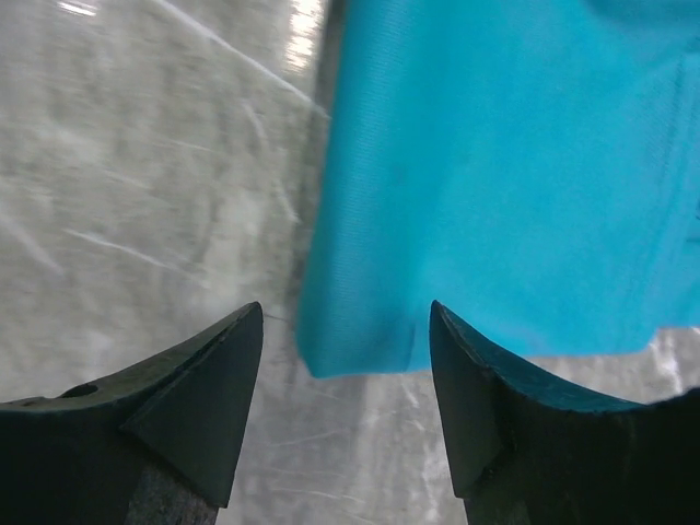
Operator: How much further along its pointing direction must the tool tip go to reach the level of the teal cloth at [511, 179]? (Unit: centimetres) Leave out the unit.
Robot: 5.1
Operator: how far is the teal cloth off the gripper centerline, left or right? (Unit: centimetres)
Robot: right by 6.5
